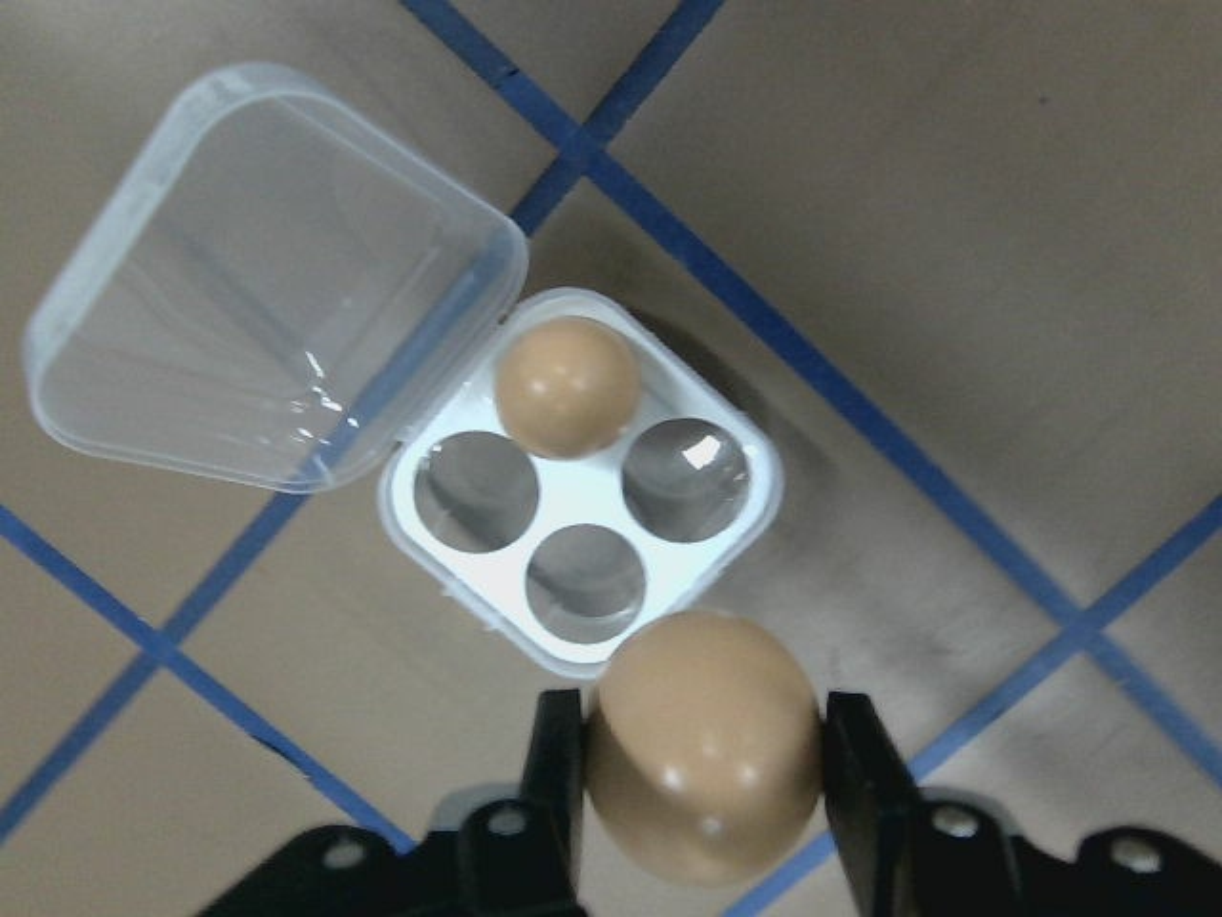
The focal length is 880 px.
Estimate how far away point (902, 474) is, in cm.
30.0
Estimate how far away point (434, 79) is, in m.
0.27
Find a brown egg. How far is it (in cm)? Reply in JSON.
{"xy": [705, 742], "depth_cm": 13.7}
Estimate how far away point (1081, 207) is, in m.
0.27
